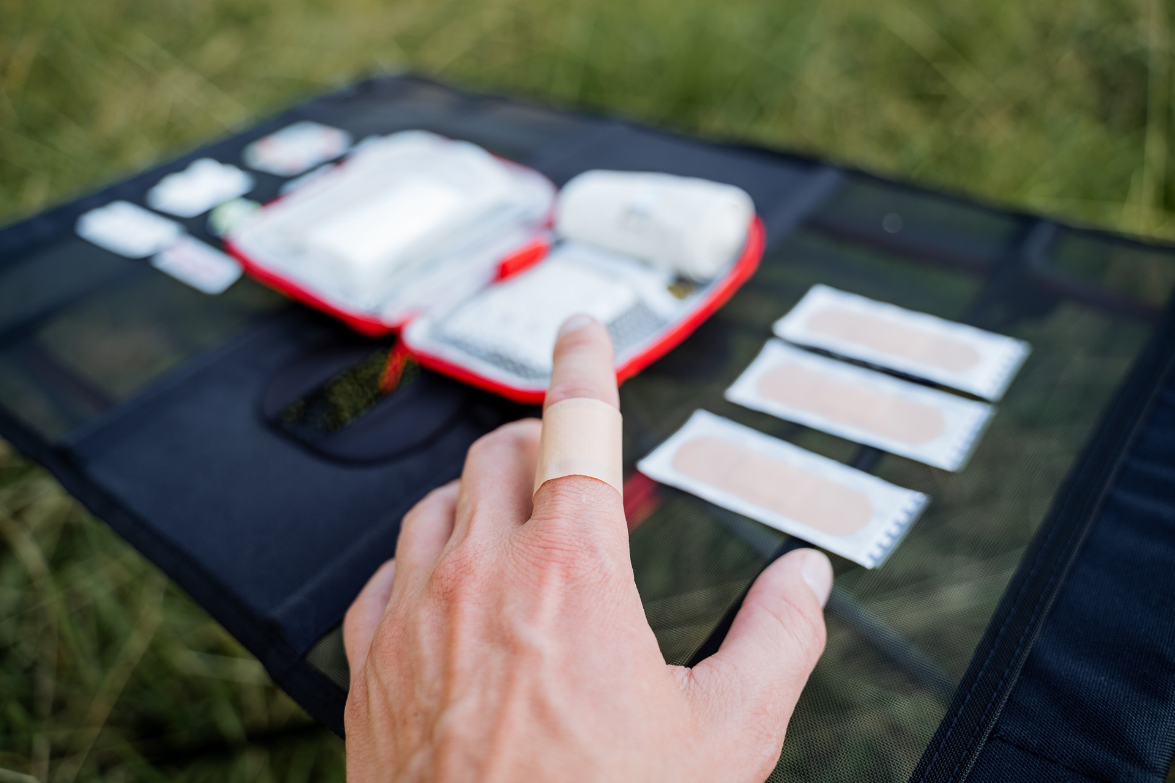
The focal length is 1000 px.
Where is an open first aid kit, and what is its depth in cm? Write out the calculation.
Position in the image: (503, 257)
Edge pixels: (226, 238), (752, 271)
Apparent size = √((752 - 226)² + (271 - 238)²) = 527 px
Actual size ≈ 20.2 cm
Distance = focal length × actual size / apparent size = 1000 × 20.2 / 527 = 38.3 cm
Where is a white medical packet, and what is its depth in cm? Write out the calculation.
Position in the image: (785, 489)
Edge pixels: (658, 446), (907, 531)
Apparent size = √((907 - 658)² + (531 - 446)²) = 263 px
Actual size ≈ 8.3 cm
Distance = focal length × actual size / apparent size = 1000 × 8.3 / 263 = 31.6 cm
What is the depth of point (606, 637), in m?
0.230
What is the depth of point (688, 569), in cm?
29.8
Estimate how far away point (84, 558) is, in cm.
49.9
